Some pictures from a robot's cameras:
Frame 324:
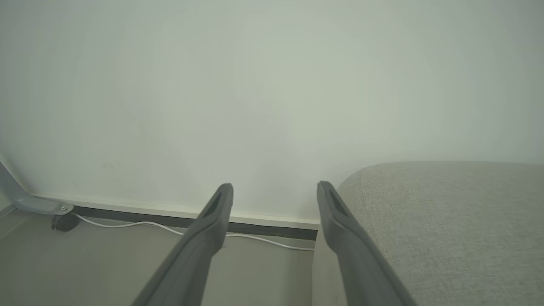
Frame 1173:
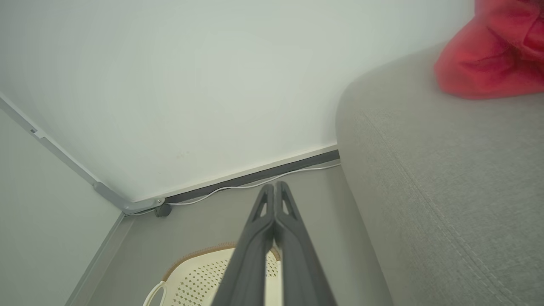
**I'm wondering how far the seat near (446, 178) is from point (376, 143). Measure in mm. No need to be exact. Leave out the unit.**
114

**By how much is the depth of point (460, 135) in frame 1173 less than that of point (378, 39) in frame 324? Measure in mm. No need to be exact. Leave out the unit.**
110

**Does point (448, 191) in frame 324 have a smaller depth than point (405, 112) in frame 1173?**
Yes.

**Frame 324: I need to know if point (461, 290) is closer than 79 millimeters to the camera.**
No.

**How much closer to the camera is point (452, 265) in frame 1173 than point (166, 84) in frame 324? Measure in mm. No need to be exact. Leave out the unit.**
245

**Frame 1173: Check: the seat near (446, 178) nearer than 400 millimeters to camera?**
Yes.

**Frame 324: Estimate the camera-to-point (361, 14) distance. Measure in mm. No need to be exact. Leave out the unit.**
315

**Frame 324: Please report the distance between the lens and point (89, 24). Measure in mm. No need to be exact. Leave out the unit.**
371

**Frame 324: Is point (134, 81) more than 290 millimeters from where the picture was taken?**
Yes.

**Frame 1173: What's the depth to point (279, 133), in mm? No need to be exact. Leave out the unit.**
733

